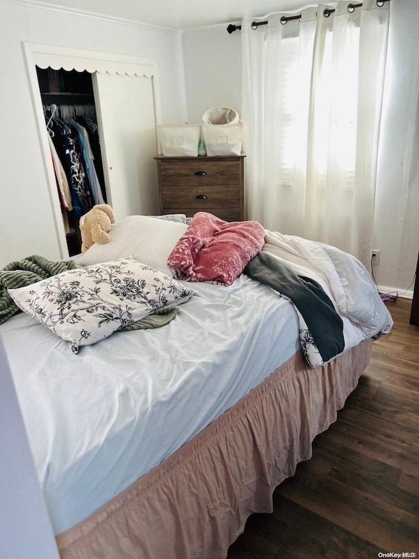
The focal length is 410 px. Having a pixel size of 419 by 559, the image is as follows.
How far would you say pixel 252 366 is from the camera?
56.7 inches

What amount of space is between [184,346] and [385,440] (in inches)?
43.6

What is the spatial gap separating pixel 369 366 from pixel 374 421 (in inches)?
18.9

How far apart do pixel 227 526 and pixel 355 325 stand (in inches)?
39.7

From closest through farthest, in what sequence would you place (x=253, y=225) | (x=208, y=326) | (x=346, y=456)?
(x=208, y=326) < (x=346, y=456) < (x=253, y=225)

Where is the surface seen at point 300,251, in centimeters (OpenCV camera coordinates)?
(46, -14, 209)

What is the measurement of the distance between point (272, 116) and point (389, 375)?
7.47 ft

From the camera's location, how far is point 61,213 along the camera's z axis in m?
3.24

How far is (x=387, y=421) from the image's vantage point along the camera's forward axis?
6.41ft

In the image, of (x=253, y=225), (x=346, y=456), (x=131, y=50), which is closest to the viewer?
(x=346, y=456)

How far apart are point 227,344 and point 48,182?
2.35 meters

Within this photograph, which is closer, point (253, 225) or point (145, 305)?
point (145, 305)

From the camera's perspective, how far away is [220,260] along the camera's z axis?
188 cm

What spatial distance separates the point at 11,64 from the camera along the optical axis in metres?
2.74

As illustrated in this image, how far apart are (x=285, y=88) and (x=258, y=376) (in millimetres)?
2708

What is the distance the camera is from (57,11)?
2.89 metres

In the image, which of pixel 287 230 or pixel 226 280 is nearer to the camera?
pixel 226 280

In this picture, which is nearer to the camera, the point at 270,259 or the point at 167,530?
the point at 167,530

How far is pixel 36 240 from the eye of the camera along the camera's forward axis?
10.1 ft

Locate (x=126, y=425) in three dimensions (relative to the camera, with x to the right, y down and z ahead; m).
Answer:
(-0.21, 0.37, 1.04)

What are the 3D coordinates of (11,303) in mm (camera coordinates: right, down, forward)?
(-794, 95, 1651)

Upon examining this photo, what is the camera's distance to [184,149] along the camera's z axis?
3514mm

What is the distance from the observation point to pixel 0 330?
1.54 meters
